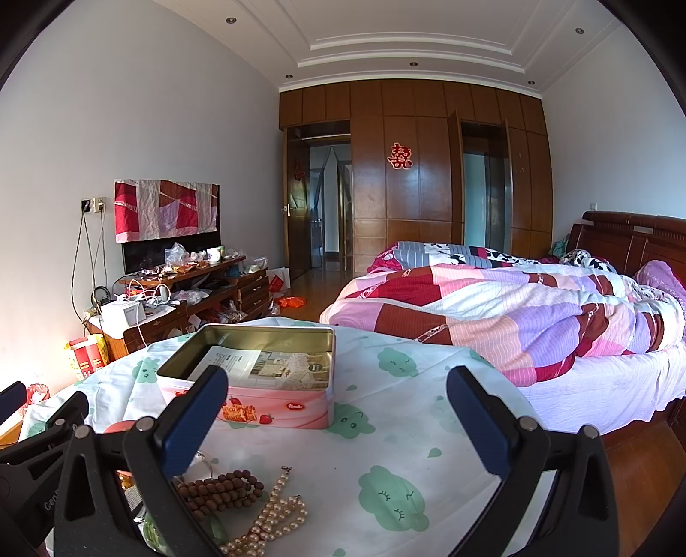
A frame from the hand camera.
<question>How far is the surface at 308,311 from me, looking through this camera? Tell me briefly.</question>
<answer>Maybe 2348 millimeters.</answer>
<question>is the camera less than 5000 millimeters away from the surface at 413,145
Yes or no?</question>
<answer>Yes.</answer>
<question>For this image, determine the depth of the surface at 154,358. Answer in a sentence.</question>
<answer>It's roughly 326 millimeters from the lens.</answer>
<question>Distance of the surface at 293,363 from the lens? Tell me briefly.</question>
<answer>355 millimeters or so.</answer>
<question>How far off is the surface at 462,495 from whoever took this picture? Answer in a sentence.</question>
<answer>The depth is 138 millimeters.</answer>
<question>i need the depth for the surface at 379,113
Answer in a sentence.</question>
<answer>I'd estimate 2642 millimeters.</answer>
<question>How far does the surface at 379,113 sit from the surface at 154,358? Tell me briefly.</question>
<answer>Looks like 3361 millimeters.</answer>
